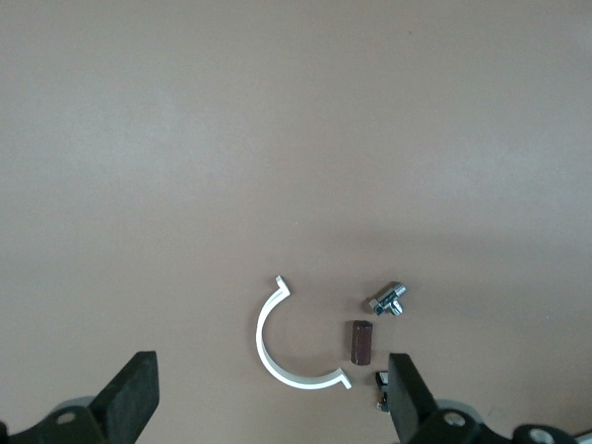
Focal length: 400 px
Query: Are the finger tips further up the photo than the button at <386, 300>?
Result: No
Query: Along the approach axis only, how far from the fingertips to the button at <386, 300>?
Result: 41.5 cm
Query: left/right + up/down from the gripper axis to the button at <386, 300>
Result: Right 14.1 cm; down 8.3 cm
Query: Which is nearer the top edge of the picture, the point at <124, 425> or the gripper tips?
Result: The gripper tips
